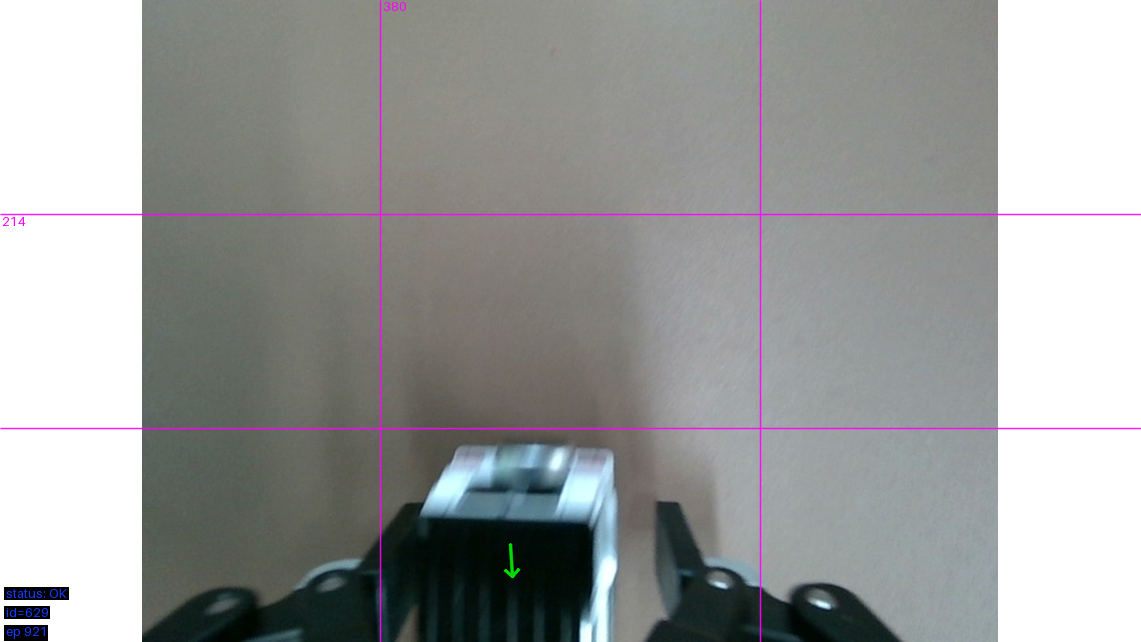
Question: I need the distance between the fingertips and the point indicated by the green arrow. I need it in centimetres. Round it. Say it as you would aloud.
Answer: four centimetres

